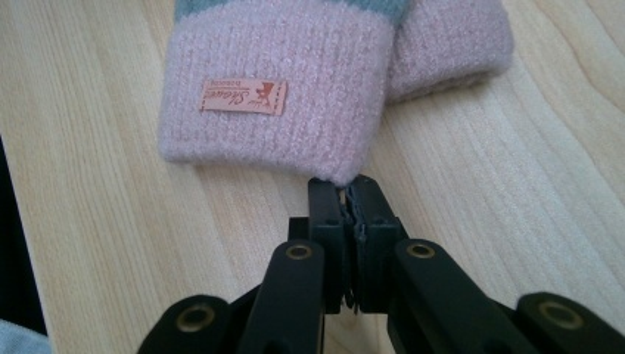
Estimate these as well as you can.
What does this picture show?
A black robotic gripper is at the edge of a fuzzy pink and teal knitted item lying on a light wood-grain surface.
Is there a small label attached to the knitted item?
Yes, there is a small label on it.
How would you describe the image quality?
Slightly soft and a bit dim
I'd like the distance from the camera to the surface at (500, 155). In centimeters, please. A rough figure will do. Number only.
11
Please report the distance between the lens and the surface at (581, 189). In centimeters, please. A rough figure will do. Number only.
11
